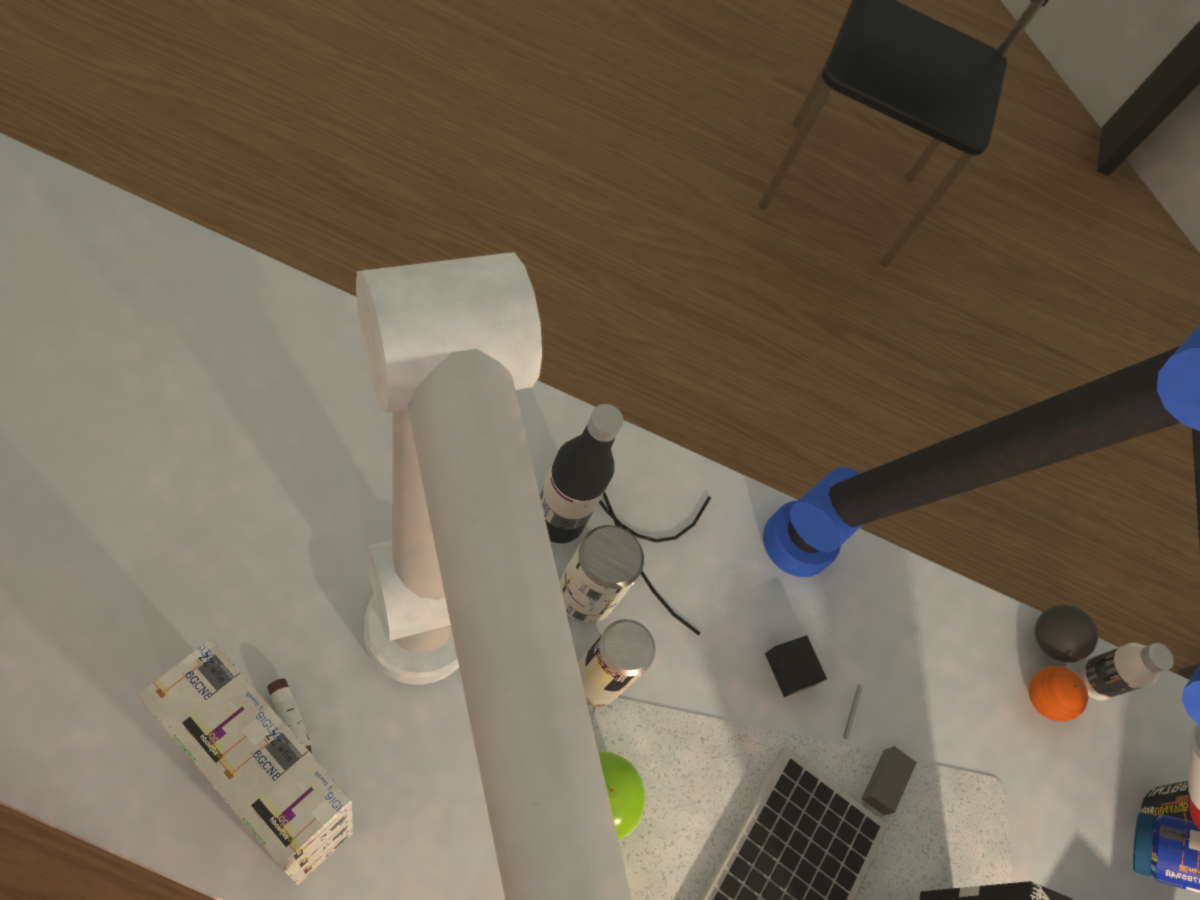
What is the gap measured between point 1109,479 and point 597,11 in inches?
78.90

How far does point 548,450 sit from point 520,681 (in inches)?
24.06

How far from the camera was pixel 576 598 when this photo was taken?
0.941m

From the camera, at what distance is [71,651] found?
33.99 inches

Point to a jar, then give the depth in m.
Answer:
(1168,850), 0.861 m

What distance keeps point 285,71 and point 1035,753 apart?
234.3 centimetres

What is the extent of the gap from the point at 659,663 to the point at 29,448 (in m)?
0.684

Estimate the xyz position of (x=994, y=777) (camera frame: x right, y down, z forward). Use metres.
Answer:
(0.433, 0.360, 1.017)

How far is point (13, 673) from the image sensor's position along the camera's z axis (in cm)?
84.4

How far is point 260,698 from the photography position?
669mm

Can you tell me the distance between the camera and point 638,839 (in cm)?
90.0

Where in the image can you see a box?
(252, 759)

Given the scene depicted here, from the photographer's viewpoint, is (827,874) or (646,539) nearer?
(827,874)

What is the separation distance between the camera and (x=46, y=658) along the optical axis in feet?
2.808

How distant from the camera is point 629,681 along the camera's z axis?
86.0 centimetres

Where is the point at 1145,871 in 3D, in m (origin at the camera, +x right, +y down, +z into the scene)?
(0.517, 0.399, 0.878)

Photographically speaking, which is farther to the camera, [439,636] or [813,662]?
[813,662]

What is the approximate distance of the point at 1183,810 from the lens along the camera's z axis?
97.6 cm
